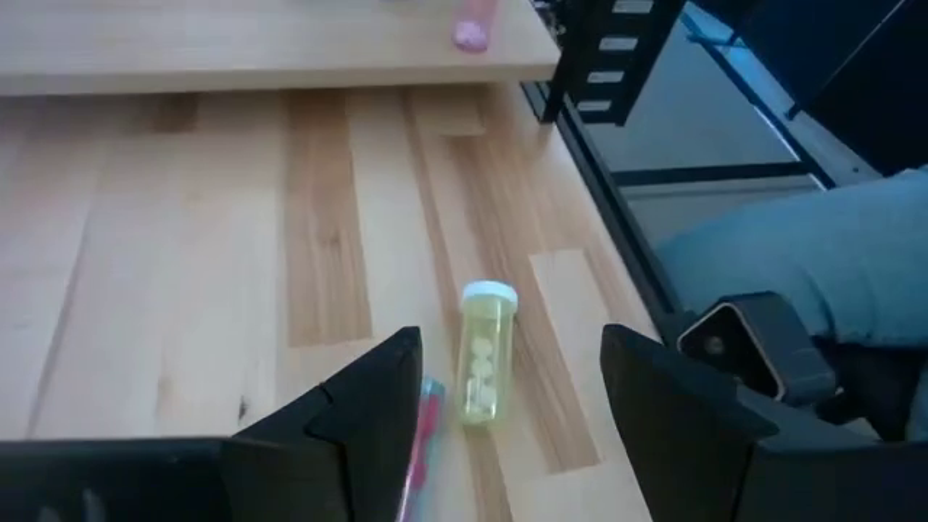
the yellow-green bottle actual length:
6.1 cm
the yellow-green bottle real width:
2.4 cm
